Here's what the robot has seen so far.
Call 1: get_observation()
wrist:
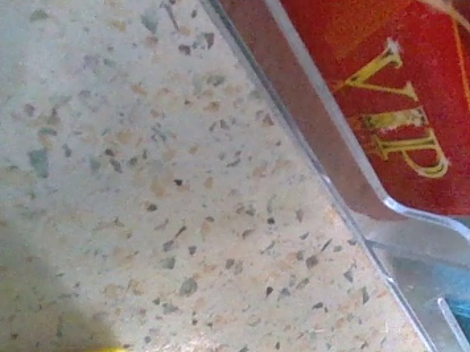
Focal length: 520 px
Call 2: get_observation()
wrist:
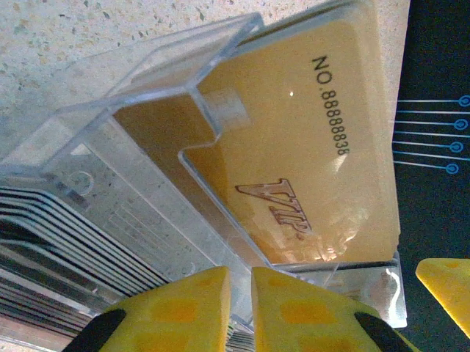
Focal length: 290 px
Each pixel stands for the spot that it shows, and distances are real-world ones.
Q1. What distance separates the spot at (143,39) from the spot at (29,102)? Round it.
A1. Just about 6 centimeters.

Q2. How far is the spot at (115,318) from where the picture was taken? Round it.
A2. It's roughly 6 centimeters from the lens.

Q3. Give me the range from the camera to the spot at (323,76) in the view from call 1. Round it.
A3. 8 centimeters.

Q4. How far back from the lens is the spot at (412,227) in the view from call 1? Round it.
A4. It's roughly 10 centimeters from the lens.

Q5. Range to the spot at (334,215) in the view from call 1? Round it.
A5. Roughly 11 centimeters.

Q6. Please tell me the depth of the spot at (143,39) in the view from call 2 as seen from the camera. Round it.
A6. It's roughly 14 centimeters from the lens.

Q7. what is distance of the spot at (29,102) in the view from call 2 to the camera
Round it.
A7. I'd say 11 centimeters.

